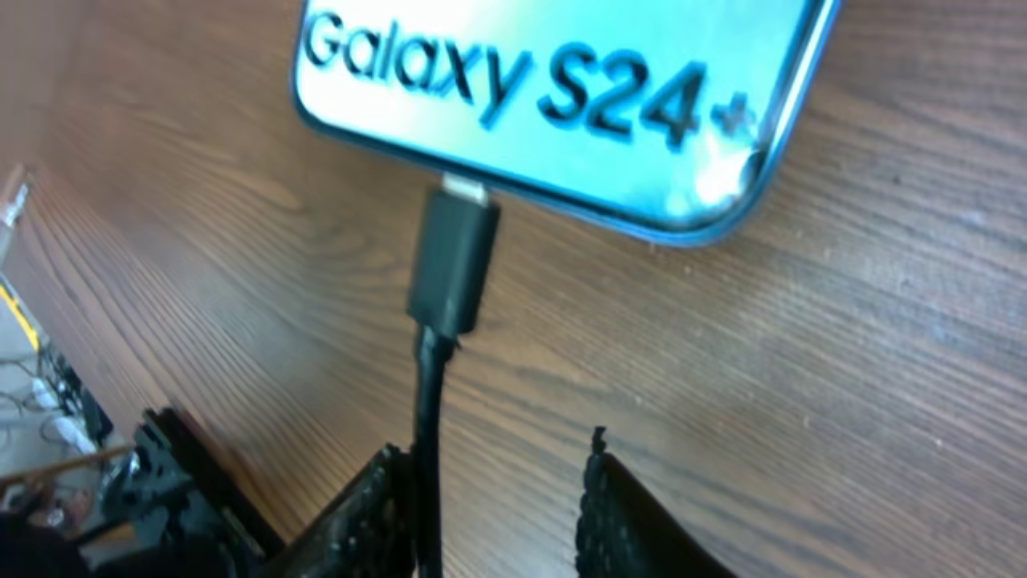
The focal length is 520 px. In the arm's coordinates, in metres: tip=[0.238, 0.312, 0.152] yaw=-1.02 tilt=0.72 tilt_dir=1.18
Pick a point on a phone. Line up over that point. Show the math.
Phone: pixel (604, 105)
Spot straight below the gripper: (671, 405)
Offset right in the picture ~ 0.029 m, after correcting for the viewing angle (in raw pixels, the point is left of the landing spot)
Offset up in the picture ~ 0.051 m
Picture right, in the arm's axes = (cos(yaw), sin(yaw)) = (cos(-1.02), sin(-1.02)) = (0.523, -0.852)
Picture up, in the arm's axes = (-sin(yaw), cos(yaw)) = (0.852, 0.523)
Move = offset right * picture right + offset up * picture up = 0.029 * (0.523, -0.852) + 0.051 * (0.852, 0.523) = (0.059, 0.002) m
Target = tip + move = (0.238, 0.312) + (0.059, 0.002) = (0.297, 0.314) m
Distance to move = sqrt(0.059**2 + 0.002**2) = 0.059 m
Lined up to begin with (within 0.02 m)? 0.059 >= 0.02, so no
